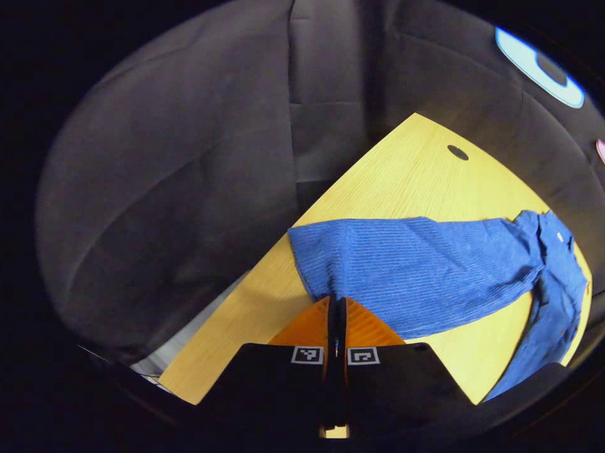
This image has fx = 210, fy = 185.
How much distance lies between the spot at (326, 95) and the blue garment @ (417, 276), point to point? 545 millimetres.
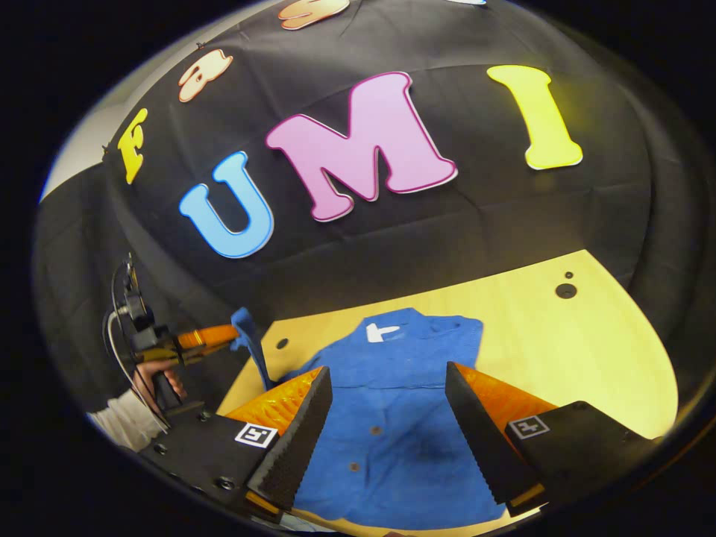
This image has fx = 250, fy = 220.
How much distance lies between the blue shirt @ (399, 418) and the table @ (574, 350), point to point? 356 millimetres.
